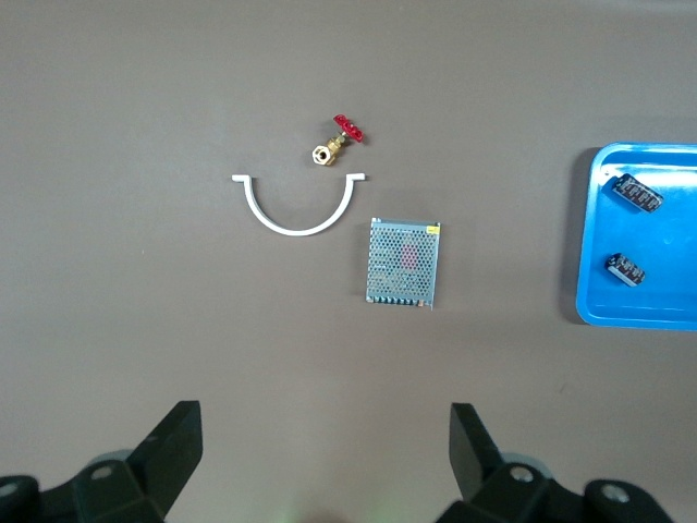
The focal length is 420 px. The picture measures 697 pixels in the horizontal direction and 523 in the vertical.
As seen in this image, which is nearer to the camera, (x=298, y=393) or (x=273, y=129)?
(x=273, y=129)

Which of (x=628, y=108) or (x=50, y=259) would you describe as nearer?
(x=628, y=108)

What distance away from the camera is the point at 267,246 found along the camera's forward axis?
66.2 cm

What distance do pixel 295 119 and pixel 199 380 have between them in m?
0.45

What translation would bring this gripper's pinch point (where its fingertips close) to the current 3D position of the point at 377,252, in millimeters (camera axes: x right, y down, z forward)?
(48, -83, 458)

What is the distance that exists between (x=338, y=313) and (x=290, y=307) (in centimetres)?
7.7

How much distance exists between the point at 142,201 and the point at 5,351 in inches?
14.18

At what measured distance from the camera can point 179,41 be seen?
629 mm

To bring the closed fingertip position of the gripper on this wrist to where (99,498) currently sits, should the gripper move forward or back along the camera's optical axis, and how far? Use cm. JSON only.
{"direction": "back", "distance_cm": 7.1}

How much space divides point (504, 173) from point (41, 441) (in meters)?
0.90

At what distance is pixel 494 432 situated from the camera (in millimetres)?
680

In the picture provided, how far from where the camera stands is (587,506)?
9.6 centimetres

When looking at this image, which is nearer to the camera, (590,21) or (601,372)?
(590,21)

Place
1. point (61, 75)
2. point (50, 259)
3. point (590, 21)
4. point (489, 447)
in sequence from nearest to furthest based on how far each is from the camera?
point (489, 447) < point (590, 21) < point (61, 75) < point (50, 259)

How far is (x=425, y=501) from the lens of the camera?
27.72 inches

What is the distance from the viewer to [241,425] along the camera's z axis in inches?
27.81

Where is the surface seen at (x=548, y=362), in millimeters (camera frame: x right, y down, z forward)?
(308, 151, 659)

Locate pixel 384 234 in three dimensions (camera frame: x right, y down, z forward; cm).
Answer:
(4.8, -4.5, 61.5)

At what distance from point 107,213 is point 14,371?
12.86 inches

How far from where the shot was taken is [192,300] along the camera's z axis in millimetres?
682

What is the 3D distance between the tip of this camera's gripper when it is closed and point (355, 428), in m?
0.57

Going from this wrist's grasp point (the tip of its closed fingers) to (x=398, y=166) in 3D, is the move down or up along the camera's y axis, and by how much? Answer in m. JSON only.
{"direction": "up", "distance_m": 0.212}

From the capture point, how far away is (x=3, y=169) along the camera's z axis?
671 millimetres

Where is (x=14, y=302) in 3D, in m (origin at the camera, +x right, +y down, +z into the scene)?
(-0.564, 0.061, 0.700)

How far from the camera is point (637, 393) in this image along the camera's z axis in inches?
25.88

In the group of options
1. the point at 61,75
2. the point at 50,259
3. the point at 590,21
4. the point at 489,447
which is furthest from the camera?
the point at 50,259

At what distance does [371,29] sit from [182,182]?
14.41 inches
